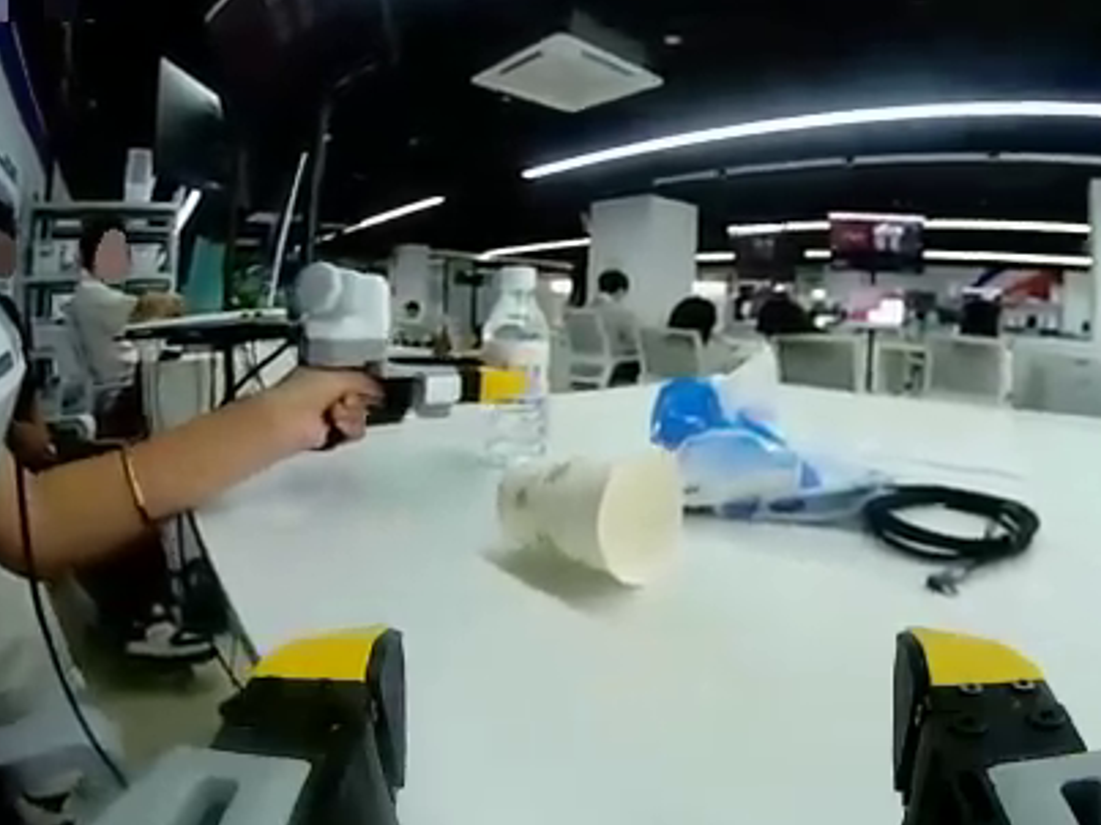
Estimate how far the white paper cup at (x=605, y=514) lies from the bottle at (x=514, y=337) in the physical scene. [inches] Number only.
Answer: 10.5
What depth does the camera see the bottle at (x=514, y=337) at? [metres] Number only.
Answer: 0.509
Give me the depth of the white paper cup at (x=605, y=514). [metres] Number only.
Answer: 0.279
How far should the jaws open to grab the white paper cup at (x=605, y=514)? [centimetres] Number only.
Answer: 5.6
